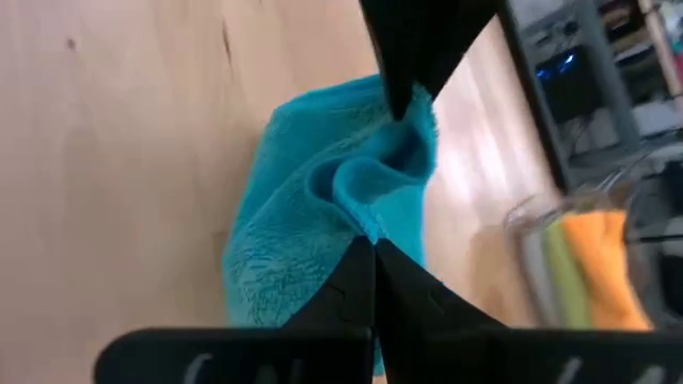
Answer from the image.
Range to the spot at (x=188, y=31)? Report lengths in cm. 22.7
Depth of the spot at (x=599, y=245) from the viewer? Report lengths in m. 0.374
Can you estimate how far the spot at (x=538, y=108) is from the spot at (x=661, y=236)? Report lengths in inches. 143.1
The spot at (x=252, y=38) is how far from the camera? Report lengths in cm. 25.7
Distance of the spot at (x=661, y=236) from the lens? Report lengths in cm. 308.8
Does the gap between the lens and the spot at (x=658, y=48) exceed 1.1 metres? yes
